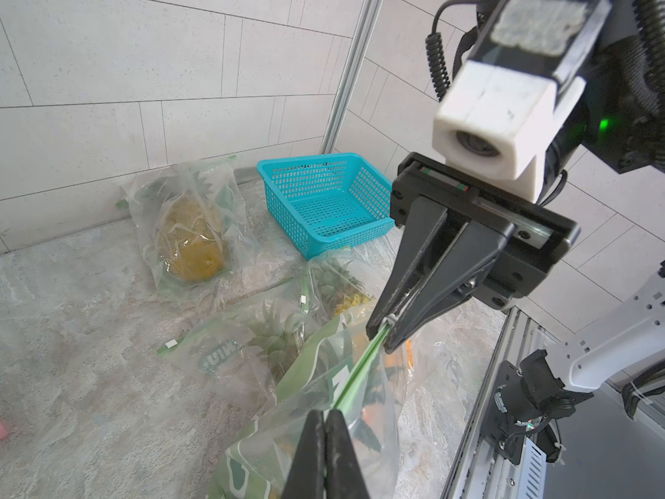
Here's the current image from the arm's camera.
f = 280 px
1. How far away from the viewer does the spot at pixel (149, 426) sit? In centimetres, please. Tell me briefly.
33.7 cm from the camera.
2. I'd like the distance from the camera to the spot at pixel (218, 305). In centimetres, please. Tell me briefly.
Depth: 47.7 cm.
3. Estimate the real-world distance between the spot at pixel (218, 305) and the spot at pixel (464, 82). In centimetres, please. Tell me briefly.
They're about 47.4 cm apart.
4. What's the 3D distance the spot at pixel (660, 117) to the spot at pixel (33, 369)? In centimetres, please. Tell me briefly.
I get 63.1 cm.
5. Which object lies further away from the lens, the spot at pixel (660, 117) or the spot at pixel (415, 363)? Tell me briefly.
The spot at pixel (415, 363), by depth.
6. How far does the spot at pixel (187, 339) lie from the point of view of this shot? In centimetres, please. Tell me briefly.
The spot at pixel (187, 339) sits about 42.2 cm away.
